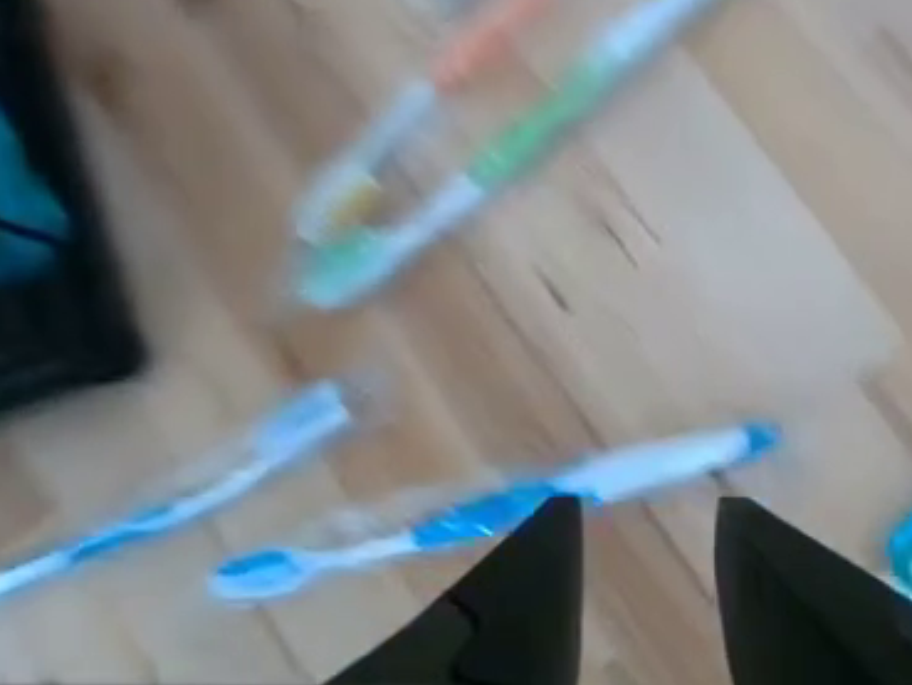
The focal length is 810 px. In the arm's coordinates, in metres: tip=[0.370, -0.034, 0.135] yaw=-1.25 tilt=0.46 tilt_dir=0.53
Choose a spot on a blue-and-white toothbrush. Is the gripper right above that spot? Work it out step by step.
Blue-and-white toothbrush: at (631, 473)
Going straight down, the gripper lands at: (654, 493)
Gap right in the picture ≈ -0.006 m
Gap up in the picture ≈ 0.006 m
Picture right, in the arm's axes = (cos(yaw), sin(yaw)) = (cos(-1.25), sin(-1.25)) = (0.315, -0.949)
Picture up, in the arm's axes = (-sin(yaw), cos(yaw)) = (0.949, 0.315)
Move = gap right × picture right + gap up × picture up = -0.006 × (0.315, -0.949) + 0.006 × (0.949, 0.315) = (0.004, 0.008) m
Target = tip + move = (0.370, -0.034) + (0.004, 0.008) = (0.374, -0.026) m
Distance to move = √(0.004² + 0.008²) = 0.009 m
Lined up (within 0.02 m)? 0.009 < 0.02, so yes
